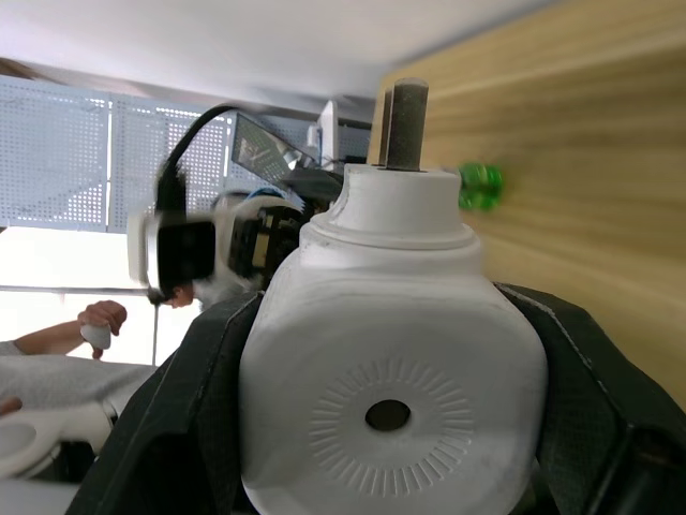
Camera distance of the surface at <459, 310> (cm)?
6.9

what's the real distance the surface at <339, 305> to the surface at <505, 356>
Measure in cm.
3.0

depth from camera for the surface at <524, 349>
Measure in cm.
7.1

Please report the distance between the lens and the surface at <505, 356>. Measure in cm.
7.1

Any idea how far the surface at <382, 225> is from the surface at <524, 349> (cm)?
3.2

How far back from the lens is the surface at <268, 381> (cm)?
7.0

